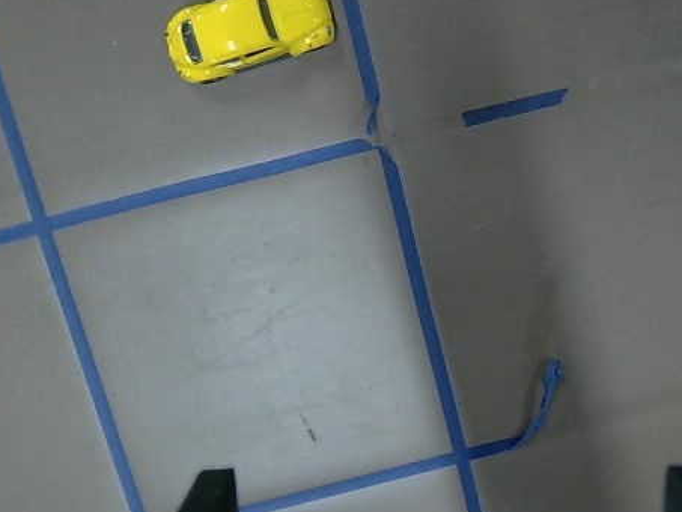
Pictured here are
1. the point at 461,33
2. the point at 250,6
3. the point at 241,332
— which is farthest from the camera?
the point at 241,332

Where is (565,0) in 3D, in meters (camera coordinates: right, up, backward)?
(0.149, 0.170, -0.444)

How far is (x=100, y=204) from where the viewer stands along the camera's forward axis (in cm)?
48.8

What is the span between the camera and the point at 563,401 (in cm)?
50.4

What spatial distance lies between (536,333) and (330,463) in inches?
7.01

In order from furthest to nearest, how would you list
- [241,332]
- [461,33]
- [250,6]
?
1. [241,332]
2. [461,33]
3. [250,6]

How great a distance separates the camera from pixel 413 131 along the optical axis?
46.8cm

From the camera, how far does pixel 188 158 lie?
479mm

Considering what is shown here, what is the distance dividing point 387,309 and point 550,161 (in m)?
0.153

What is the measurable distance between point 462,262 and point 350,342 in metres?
0.098

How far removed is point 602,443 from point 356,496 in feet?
0.614

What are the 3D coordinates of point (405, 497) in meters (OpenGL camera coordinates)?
(0.049, -0.179, -0.525)

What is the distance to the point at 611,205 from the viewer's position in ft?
1.547

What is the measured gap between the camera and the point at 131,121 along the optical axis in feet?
1.561

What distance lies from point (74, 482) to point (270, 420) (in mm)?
150

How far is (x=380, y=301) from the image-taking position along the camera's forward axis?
49.4 centimetres

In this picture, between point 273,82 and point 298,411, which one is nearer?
point 273,82

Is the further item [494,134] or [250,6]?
[494,134]

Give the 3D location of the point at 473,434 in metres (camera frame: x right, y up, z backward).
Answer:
(0.098, -0.131, -0.512)

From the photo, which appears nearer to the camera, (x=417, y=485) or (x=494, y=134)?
(x=494, y=134)

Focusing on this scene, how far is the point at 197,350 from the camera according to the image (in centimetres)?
50.7

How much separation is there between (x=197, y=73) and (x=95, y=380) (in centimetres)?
23.1

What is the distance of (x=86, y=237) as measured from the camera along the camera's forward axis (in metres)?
0.493
